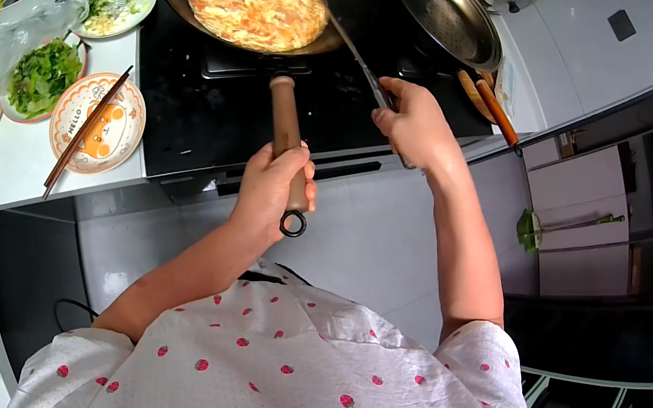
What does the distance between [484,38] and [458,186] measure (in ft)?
1.977

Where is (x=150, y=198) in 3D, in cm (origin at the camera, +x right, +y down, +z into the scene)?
(-60.2, -1.2, 91.4)

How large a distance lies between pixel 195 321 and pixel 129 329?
0.080 metres

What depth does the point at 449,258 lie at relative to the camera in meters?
0.297

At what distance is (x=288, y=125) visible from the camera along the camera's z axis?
1.013 feet

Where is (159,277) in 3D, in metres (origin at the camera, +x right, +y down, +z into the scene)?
(-0.157, 0.073, 0.250)

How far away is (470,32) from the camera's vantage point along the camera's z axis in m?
0.610

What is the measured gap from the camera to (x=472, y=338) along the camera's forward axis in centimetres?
25.9

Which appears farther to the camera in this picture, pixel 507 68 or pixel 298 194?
pixel 507 68

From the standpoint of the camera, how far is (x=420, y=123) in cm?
25.3

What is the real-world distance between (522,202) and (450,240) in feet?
7.222

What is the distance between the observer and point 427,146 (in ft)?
0.832

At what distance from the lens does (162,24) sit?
0.443m

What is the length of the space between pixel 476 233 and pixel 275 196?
0.199 meters

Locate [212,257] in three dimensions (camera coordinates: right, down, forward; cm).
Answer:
(-10.3, 5.0, 25.9)

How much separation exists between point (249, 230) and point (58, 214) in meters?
1.041

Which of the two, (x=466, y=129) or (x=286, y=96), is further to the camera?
(x=466, y=129)

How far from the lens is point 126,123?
39.9cm

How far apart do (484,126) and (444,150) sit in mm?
671

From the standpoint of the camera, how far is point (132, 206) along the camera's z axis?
95.4cm
